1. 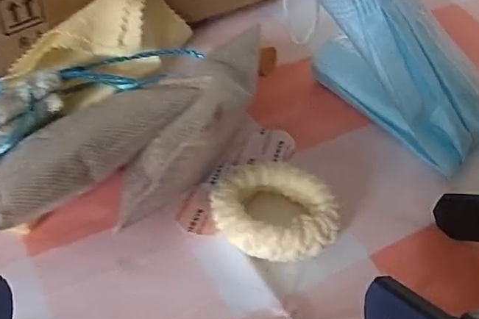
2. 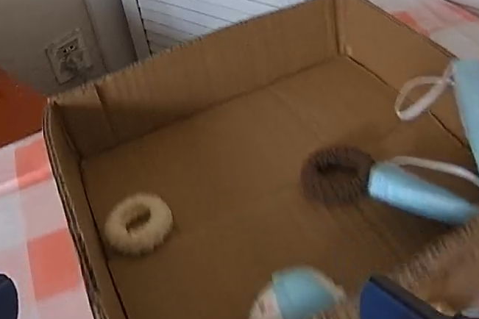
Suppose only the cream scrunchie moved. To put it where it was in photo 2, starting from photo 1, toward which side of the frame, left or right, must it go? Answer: left
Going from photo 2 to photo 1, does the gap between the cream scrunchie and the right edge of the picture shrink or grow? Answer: shrink
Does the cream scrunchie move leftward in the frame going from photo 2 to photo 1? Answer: no
